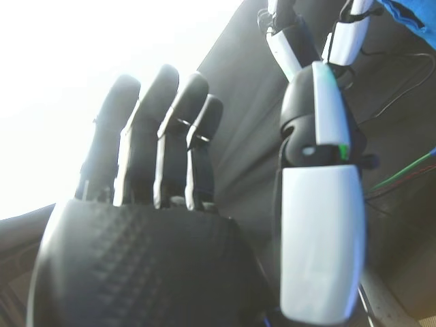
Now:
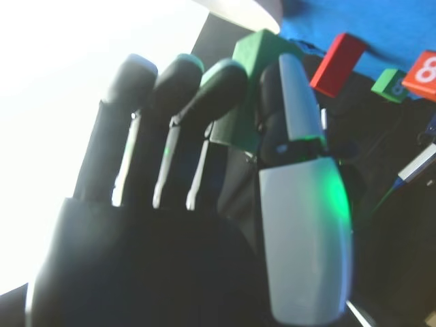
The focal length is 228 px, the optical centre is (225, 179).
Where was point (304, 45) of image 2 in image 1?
[397, 11]
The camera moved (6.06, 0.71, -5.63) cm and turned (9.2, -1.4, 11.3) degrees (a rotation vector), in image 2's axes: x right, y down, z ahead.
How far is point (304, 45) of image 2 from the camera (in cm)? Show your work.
Match in image 1: (397, 11)
Lens distortion: too large to triangulate
Estimated depth ≈ 37.7 cm
